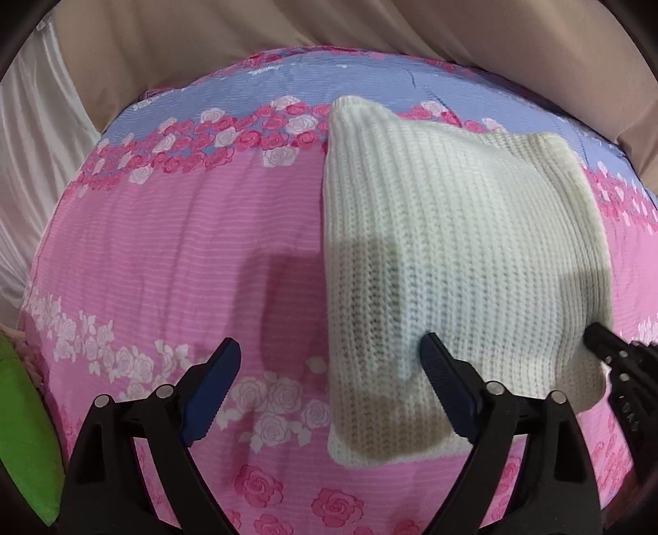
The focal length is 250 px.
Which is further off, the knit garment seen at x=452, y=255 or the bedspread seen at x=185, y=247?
the bedspread

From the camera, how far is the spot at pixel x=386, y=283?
124 millimetres

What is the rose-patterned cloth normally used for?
Rose-patterned cloth like this is normally used to cover a bed or cushion.

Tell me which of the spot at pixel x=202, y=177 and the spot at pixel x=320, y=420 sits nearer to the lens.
the spot at pixel x=320, y=420

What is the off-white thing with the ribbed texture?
It is a folded piece of knitted fabric, possibly a garment such as a sweater.

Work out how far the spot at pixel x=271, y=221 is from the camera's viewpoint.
191 millimetres

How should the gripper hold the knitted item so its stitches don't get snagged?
Pinch a fold of it gently and lift slowly, without dragging the fingertips across the stitches.

